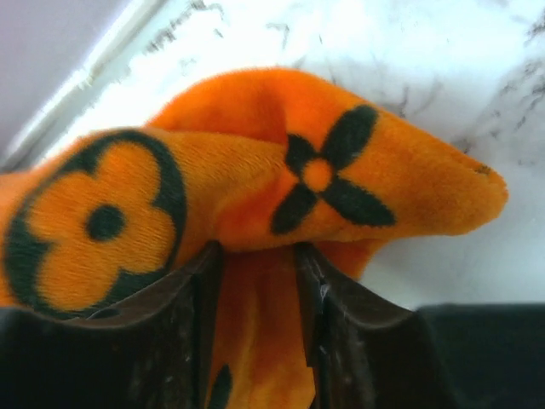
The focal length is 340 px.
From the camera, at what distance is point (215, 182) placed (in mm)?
127

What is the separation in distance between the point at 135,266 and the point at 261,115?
0.239ft

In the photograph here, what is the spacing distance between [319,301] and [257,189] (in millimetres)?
59

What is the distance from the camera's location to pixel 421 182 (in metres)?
0.108

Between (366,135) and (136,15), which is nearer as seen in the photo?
(366,135)

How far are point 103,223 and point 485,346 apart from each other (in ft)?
0.381

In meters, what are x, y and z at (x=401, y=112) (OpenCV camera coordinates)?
(0.049, -0.036, 0.129)

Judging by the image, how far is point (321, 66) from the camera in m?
0.146

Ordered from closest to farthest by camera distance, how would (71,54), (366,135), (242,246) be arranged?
(366,135), (242,246), (71,54)

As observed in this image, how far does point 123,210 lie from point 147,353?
0.071m

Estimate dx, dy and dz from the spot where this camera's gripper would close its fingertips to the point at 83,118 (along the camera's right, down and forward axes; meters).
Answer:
(-0.155, -0.092, 0.131)

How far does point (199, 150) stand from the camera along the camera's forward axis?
124 mm

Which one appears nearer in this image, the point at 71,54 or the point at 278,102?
the point at 278,102

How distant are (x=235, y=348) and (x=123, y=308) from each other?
0.075m

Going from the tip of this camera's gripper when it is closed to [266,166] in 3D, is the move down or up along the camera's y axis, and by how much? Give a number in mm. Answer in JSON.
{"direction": "up", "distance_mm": 33}

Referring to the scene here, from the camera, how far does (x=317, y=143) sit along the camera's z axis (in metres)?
0.121

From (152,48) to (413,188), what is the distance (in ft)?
0.611

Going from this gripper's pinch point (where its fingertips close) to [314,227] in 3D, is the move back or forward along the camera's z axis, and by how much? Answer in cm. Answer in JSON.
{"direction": "back", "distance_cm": 2.1}

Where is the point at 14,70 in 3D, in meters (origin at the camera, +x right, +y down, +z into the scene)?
(-0.210, -0.110, 0.267)

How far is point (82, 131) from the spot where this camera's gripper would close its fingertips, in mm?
223

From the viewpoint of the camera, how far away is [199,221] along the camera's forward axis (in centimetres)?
13.0

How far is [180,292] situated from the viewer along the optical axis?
8.8cm

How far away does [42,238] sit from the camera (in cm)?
11.1

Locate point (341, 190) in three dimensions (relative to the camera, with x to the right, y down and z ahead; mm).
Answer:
(24, -6, 119)

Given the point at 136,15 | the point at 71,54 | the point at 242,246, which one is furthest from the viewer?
the point at 71,54

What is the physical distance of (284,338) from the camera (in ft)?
0.480
